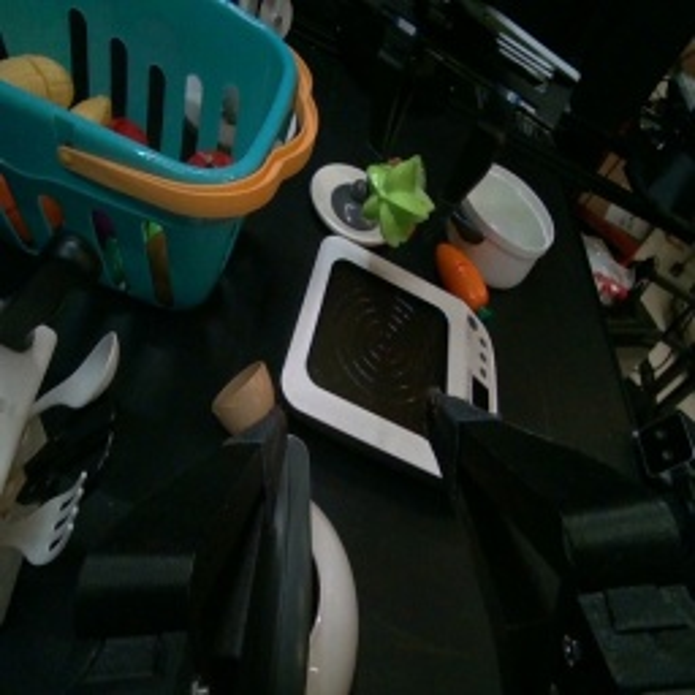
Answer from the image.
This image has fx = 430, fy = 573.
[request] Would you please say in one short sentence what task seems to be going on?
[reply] A gripper seems to be handling or sorting toy kitchen items.
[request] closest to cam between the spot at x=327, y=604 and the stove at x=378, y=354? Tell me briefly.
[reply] The spot at x=327, y=604, I think.
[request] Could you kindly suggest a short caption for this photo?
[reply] Gripper's view of a toy kitchen set
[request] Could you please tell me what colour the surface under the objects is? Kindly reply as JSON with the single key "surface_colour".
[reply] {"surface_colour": "black"}
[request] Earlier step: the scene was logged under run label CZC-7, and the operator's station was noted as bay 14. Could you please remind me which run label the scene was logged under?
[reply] Run label CZC-7
